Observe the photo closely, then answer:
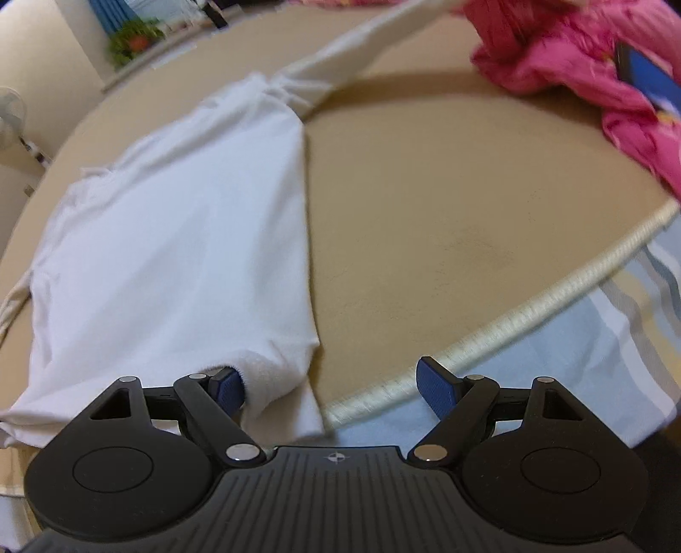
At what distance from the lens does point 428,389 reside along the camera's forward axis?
0.392 feet

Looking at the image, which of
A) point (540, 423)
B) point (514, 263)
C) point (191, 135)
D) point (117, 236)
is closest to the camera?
point (540, 423)

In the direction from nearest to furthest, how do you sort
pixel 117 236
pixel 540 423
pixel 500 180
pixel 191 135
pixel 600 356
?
pixel 540 423, pixel 600 356, pixel 500 180, pixel 117 236, pixel 191 135

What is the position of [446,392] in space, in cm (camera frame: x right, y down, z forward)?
(3.6, 3.7, 10.3)

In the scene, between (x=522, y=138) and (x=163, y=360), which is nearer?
(x=163, y=360)

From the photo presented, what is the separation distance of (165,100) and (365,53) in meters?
0.606

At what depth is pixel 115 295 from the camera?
0.828 feet

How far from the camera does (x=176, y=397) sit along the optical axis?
0.082m

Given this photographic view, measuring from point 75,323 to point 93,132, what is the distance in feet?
3.031

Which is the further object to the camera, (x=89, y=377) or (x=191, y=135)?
(x=191, y=135)

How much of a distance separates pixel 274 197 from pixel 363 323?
13.2 centimetres

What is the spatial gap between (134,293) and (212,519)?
0.268 metres

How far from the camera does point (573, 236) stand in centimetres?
19.7

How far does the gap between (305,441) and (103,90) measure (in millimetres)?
2337

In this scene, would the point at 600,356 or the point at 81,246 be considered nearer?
the point at 600,356

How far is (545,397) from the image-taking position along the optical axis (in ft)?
0.247

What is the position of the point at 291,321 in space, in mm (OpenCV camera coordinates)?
(-31, 22, 202)

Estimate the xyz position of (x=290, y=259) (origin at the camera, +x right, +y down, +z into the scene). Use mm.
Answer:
(-36, -20, 229)

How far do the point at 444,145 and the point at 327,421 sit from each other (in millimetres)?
261

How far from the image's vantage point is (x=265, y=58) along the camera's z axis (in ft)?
1.937

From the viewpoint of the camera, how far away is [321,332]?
20.3 cm

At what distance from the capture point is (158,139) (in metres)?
0.403

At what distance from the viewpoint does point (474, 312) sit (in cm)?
18.8
